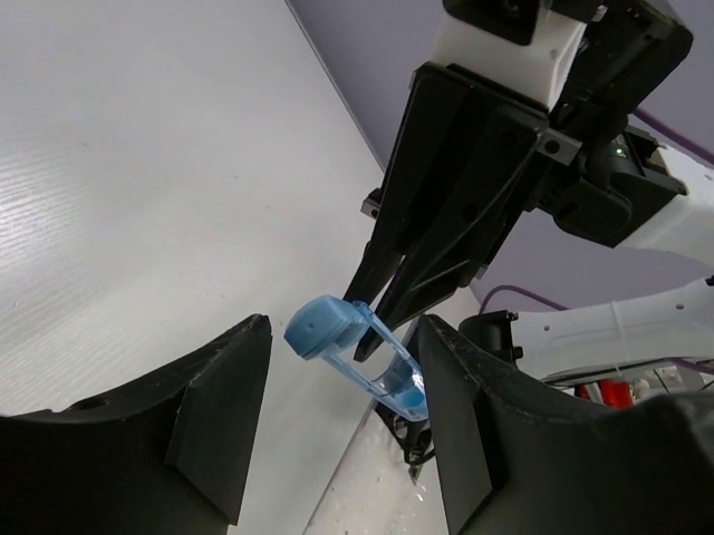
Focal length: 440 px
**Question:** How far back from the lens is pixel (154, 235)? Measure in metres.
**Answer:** Estimated at 0.340 metres.

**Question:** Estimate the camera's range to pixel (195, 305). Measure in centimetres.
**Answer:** About 35.0 centimetres.

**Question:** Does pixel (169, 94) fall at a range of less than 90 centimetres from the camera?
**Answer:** Yes

